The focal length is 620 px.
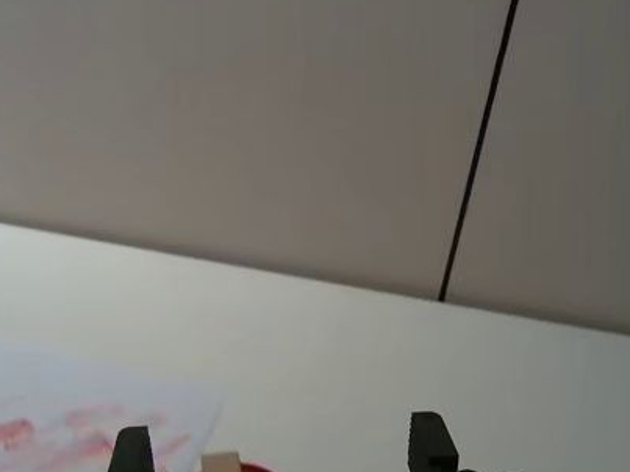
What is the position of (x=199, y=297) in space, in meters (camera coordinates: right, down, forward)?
(-0.085, 0.045, 0.443)

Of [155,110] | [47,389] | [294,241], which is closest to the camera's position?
[47,389]

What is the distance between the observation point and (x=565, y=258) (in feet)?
1.400

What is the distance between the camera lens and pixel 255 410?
36.6 cm

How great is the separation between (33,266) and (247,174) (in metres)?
0.179

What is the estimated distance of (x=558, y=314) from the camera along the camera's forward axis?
0.452 meters

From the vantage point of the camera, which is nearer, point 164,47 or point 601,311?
point 164,47

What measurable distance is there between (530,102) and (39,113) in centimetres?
33.9

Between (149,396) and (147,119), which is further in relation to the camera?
(147,119)

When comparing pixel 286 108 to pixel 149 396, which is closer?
pixel 149 396

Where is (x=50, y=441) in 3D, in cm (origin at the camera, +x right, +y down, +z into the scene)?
(-14.8, 11.5, 32.7)

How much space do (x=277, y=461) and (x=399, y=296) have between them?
6.64 inches

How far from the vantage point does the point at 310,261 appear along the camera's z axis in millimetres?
472

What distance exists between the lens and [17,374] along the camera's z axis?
36.5cm

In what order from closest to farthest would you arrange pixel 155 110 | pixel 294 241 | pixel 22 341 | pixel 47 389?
pixel 47 389 → pixel 22 341 → pixel 155 110 → pixel 294 241

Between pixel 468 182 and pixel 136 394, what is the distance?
0.822 ft

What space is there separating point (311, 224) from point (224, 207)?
67 mm

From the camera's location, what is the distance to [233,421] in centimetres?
35.7

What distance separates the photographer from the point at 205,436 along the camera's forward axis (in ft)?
1.131

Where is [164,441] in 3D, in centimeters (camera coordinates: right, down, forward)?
(-8.5, 11.7, 33.7)

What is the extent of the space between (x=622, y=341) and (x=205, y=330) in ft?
0.938

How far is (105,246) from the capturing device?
48.4cm

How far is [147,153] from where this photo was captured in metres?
0.451
